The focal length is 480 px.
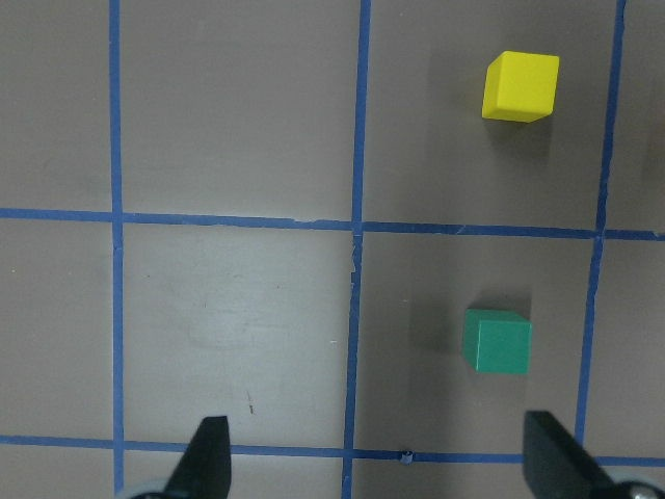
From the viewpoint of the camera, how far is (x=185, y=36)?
0.463m

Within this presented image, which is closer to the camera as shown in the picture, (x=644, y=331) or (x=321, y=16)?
(x=321, y=16)

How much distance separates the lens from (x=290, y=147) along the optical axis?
18.65 inches

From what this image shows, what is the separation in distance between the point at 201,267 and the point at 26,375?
0.217m

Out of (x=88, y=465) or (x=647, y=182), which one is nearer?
(x=647, y=182)

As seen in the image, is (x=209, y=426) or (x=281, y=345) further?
(x=281, y=345)

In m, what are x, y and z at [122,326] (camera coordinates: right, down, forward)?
(-0.218, 0.077, 0.493)

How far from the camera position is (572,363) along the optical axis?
0.497 meters

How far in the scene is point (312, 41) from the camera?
463 mm

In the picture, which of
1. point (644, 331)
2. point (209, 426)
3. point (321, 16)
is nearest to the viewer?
point (209, 426)

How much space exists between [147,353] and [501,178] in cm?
40.0

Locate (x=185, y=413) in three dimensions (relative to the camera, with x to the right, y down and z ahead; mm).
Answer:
(-156, 169, 502)

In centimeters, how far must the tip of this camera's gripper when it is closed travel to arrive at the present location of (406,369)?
34.9

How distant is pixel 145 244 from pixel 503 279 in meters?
0.362

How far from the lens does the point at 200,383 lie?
499mm

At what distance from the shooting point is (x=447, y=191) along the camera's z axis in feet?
1.569

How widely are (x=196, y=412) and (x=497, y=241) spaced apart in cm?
35.5

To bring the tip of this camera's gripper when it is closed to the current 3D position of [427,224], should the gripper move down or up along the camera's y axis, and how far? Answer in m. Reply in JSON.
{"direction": "up", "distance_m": 0.085}

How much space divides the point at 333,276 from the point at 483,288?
15.3 centimetres

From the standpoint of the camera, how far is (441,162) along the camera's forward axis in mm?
475

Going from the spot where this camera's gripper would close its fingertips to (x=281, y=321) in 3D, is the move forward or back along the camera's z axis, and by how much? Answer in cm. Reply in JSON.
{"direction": "forward", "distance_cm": 33.2}

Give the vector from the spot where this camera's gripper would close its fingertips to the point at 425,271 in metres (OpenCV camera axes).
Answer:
(0.079, -0.037, 0.326)

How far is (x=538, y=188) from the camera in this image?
1.568ft

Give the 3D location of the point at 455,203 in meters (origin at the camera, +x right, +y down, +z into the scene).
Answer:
(0.120, -0.048, 0.479)

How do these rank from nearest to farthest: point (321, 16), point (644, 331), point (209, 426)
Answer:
point (209, 426) → point (321, 16) → point (644, 331)

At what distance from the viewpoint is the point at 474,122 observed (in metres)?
0.471

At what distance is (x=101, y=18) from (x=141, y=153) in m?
0.132
